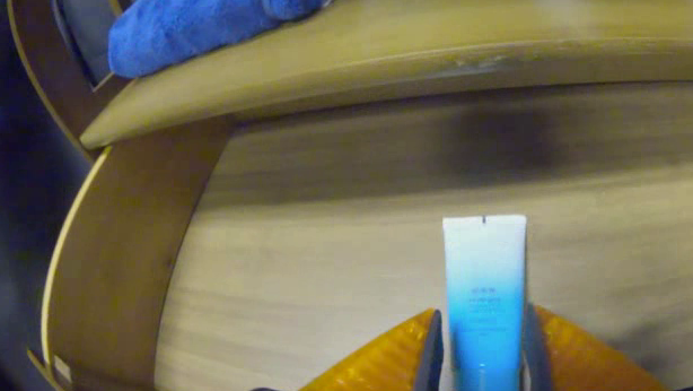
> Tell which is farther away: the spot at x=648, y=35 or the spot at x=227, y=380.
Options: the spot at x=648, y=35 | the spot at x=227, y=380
the spot at x=227, y=380
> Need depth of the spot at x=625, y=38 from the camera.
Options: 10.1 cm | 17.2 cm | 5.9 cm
10.1 cm
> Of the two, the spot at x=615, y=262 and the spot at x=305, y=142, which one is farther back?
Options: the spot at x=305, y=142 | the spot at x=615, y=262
the spot at x=305, y=142
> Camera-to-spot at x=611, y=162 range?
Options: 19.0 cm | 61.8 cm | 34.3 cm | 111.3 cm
19.0 cm
